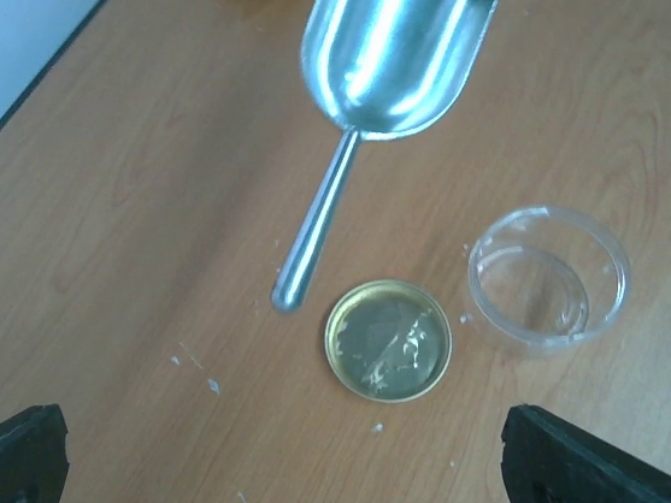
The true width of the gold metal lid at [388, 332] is 8.6 cm.
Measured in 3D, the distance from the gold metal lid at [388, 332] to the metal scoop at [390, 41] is 21.3 cm.
